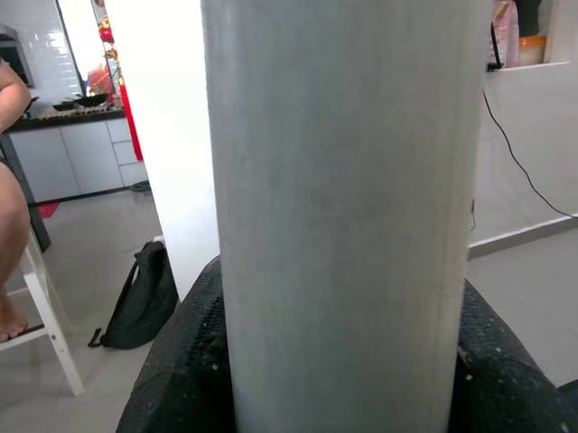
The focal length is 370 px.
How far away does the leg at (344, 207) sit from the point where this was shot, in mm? Approximately 53 millimeters.
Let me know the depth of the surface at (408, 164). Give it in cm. Approximately 5.2 centimeters.
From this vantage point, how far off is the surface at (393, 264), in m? Approximately 0.055 meters.
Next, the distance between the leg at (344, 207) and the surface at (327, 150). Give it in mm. Approximately 9 millimeters.
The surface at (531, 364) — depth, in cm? Approximately 6.0 centimeters.
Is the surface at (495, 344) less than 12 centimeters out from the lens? Yes.
